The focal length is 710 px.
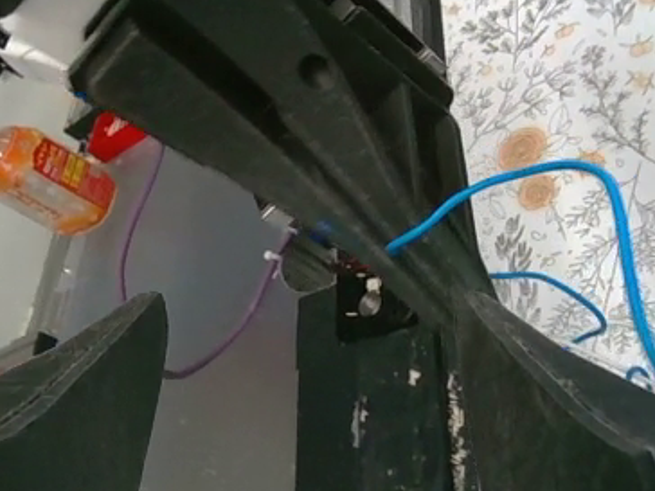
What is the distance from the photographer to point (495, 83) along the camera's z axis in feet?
1.848

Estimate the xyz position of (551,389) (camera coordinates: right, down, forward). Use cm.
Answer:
(2.9, 1.9, 9.3)

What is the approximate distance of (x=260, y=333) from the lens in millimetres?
608

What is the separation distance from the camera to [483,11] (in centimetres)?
61.2

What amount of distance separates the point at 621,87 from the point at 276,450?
0.361 metres

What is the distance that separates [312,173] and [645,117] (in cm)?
35.4

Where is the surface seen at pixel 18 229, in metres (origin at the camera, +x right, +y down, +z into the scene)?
(-1.049, -0.056, 2.379)

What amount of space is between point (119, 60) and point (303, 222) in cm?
6.2

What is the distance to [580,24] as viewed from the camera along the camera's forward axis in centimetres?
53.3

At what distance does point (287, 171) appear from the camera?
18.5 centimetres

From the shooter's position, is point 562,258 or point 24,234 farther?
point 24,234

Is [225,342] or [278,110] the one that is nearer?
[278,110]

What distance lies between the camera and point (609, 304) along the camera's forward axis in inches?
16.59

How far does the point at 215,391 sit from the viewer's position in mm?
613

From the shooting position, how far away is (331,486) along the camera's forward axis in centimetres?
49.1

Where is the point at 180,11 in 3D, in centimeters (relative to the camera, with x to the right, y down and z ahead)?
(-3.6, -5.7, 16.9)

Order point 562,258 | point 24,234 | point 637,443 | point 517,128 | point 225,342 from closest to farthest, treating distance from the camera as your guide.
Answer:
point 637,443
point 562,258
point 517,128
point 225,342
point 24,234

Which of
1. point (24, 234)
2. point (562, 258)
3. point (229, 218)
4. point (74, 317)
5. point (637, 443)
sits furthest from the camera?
point (24, 234)

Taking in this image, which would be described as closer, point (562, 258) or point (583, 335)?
point (583, 335)

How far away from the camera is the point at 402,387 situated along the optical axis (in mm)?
494

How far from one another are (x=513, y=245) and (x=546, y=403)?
1.319ft

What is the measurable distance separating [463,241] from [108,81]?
0.103 metres

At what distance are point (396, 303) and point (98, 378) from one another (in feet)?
1.407
